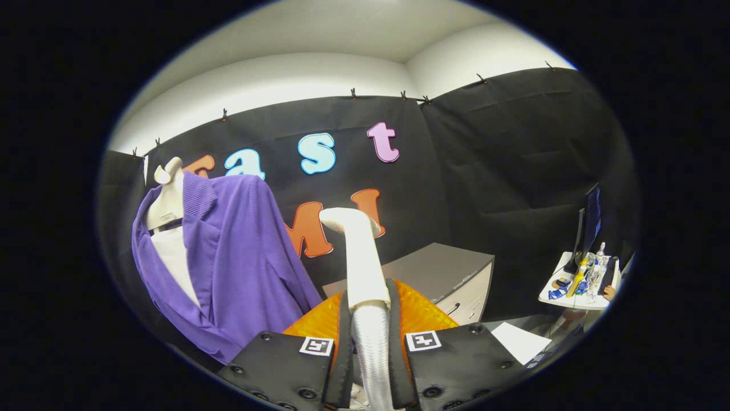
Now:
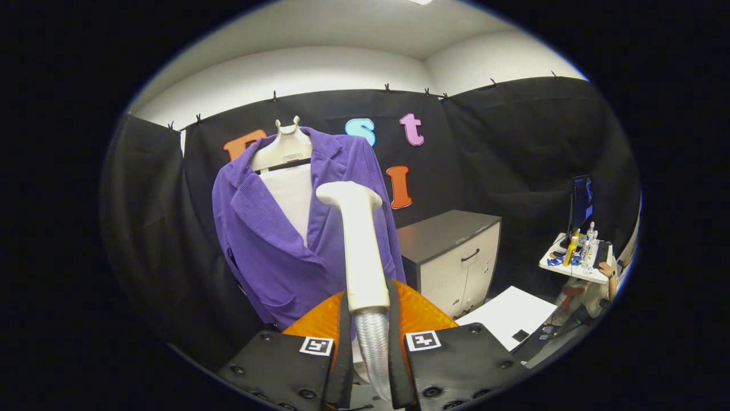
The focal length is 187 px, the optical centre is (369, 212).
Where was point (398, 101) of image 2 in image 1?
[366, 109]
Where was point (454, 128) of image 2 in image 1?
[437, 137]
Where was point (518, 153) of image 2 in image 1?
[514, 163]
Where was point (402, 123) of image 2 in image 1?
[371, 135]
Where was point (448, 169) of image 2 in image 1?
[430, 187]
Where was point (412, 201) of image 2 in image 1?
[385, 230]
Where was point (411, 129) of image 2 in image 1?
[382, 142]
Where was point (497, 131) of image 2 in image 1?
[487, 137]
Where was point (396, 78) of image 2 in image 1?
[367, 83]
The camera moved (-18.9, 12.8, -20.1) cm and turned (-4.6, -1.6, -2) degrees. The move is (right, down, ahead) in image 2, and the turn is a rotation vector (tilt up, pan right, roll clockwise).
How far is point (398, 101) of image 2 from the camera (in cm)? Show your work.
In image 1: (366, 109)
Lens distortion: too large to triangulate
Depth ≈ 122.2 cm
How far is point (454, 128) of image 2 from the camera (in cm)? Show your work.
In image 1: (437, 137)
Lens distortion: too large to triangulate
Depth ≈ 140.6 cm
